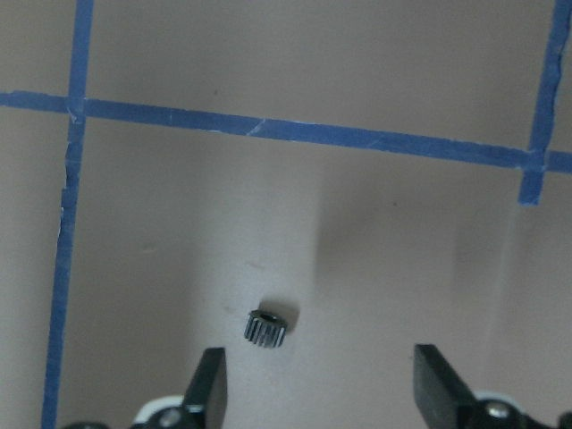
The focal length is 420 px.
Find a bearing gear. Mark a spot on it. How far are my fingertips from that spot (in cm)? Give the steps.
Where the fingertips would meet: pixel (318, 364), depth ≈ 16.0 cm
Bearing gear: pixel (266, 329), depth ≈ 22.2 cm
Ahead = object depth − fingertip depth = 22.2 − 16.0 = 6.2 cm
Right of the fingertips ≈ -2.3 cm
Down from the fingertips ≈ 0.4 cm
Straight-line distance = √(ahead² + right² + down²) = √(6.2² + (-2.3)² + 0.4²) = 6.6 cm
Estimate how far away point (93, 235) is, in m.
0.23
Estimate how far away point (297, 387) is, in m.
0.23
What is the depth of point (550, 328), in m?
0.20
